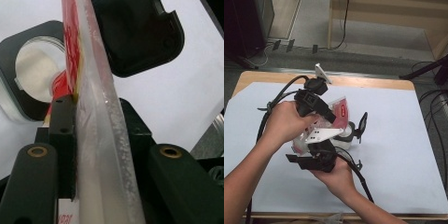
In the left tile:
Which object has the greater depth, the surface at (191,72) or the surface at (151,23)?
surface at (191,72)
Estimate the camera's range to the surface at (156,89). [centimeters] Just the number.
36.8
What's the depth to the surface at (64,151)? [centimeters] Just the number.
8.2
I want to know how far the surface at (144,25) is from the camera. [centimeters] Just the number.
17.6
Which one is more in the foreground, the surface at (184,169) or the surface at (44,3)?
surface at (184,169)
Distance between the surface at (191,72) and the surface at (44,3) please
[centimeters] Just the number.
25.2
